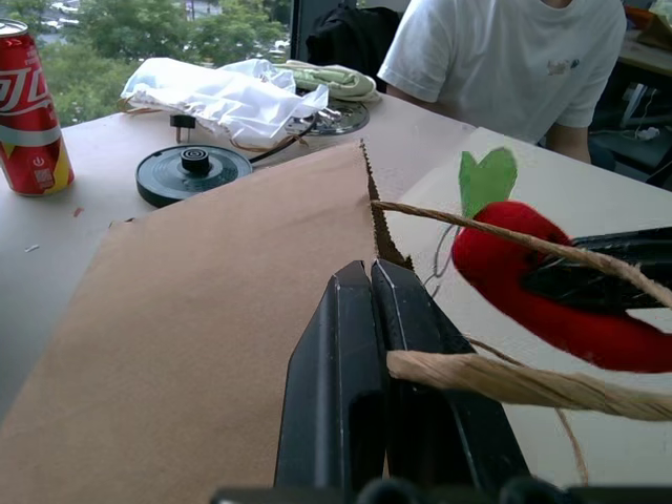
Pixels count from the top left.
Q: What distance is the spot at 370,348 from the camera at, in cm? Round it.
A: 6 cm
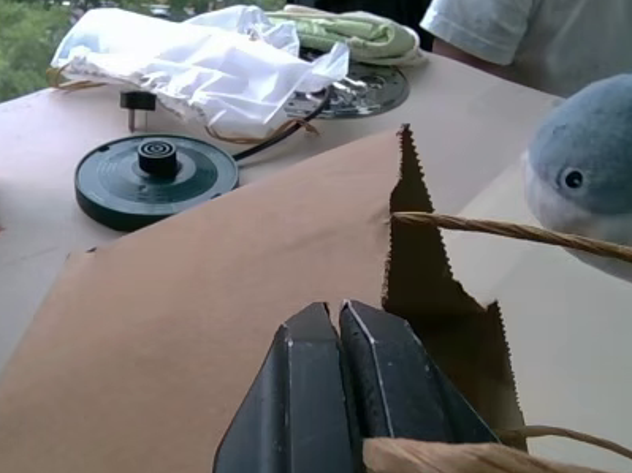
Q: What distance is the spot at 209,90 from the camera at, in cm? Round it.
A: 53 cm
